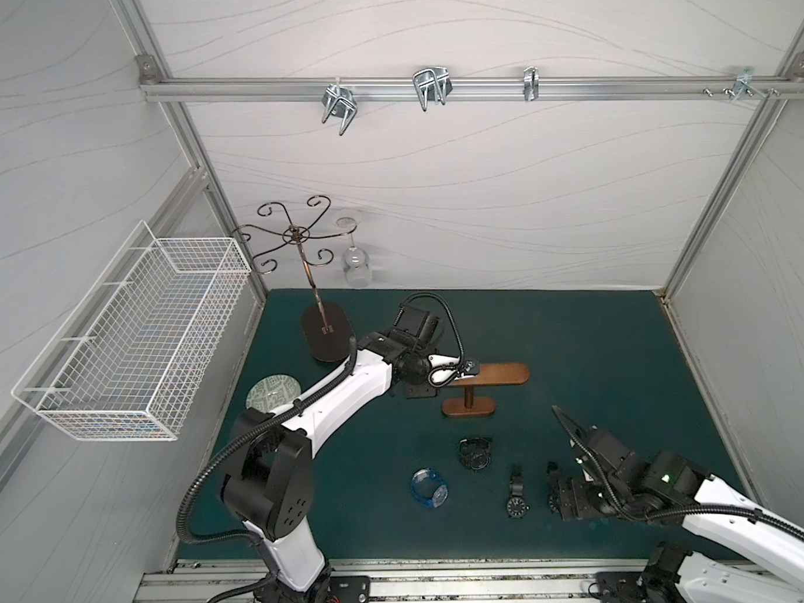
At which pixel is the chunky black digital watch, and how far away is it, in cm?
(475, 452), 87.7 cm
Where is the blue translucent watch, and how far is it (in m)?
(426, 485), 0.880 m
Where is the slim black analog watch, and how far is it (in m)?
(516, 507), 0.842 m
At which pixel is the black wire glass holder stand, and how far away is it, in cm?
(328, 328), 113.4 cm
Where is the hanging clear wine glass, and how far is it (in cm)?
(356, 262), 99.6 cm
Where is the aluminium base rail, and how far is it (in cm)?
(410, 597), 76.4 cm
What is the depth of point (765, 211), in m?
0.91
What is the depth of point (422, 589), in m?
0.77
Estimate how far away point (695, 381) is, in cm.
106.4
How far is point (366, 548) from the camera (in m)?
0.81
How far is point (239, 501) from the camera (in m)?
0.48
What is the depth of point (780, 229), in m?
0.87
